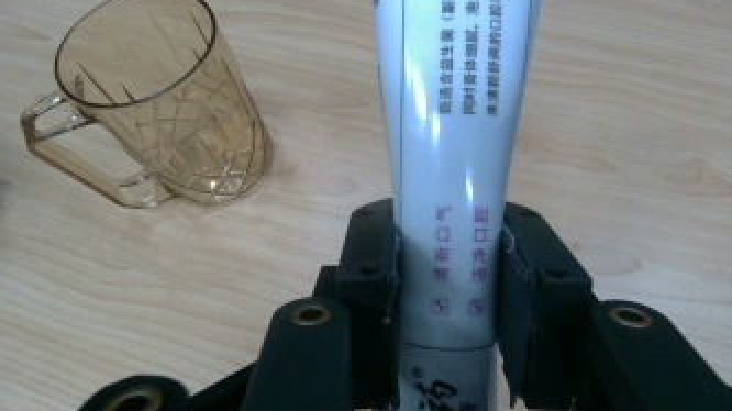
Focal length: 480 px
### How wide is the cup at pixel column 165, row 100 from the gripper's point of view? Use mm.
~105 millimeters

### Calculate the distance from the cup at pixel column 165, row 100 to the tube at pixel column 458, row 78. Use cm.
~17.5 centimeters

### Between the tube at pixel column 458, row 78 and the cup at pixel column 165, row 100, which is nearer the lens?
the tube

